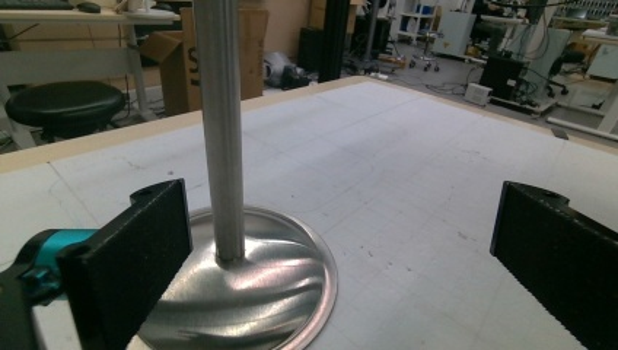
(1) Locate any pole and estimate the distance from the camera (meters).
Solution: (220, 131), 0.17m
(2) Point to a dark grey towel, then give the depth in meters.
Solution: I don't see any dark grey towel in this image.
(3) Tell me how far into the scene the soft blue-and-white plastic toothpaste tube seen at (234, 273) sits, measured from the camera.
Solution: I'd need a view that shows the soft blue-and-white plastic toothpaste tube, and this one doesn't.
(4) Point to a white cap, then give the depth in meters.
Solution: The camera can't see the white cap from here.
